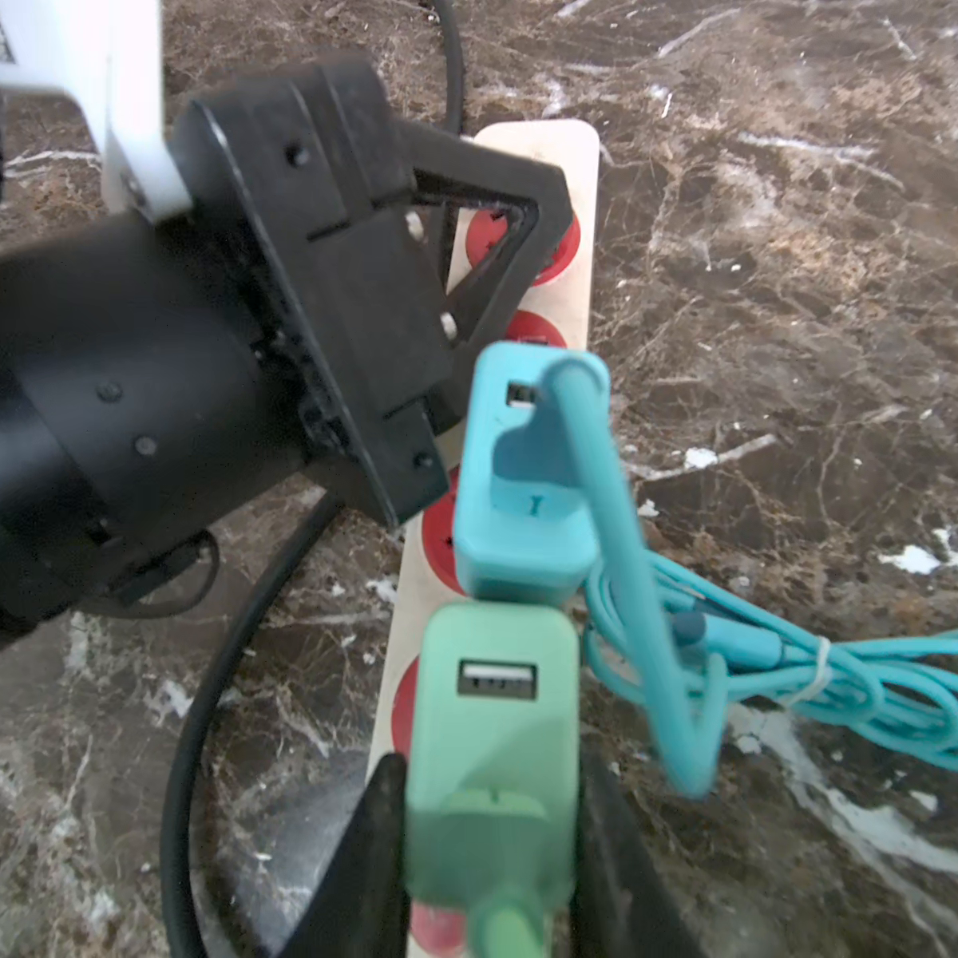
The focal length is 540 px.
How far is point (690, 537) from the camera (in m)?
0.163
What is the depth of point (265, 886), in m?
0.150
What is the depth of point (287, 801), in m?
0.156
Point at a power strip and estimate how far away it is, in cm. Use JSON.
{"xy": [558, 141], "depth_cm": 18.3}
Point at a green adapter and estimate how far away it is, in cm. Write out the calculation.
Pixel: (494, 723)
Edges: (408, 777), (577, 783)
Size in the image = sqrt((577 - 408)**2 + (783 - 777)**2) = 169 px
Physical size ~ 2.4 cm
Depth = focal length * physical size / size in the image = 540 * 2.4 / 169 = 7.7 cm
